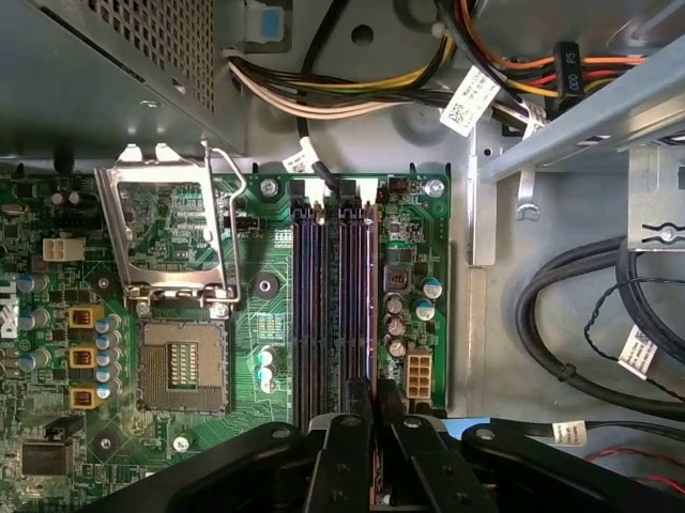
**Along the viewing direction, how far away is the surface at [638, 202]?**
~14 centimeters

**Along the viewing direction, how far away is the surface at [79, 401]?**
~19 centimeters

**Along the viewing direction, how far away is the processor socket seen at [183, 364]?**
~19 centimeters

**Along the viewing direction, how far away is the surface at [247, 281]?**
~19 centimeters

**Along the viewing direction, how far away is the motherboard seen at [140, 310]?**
~19 centimeters

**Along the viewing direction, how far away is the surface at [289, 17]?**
~19 centimeters

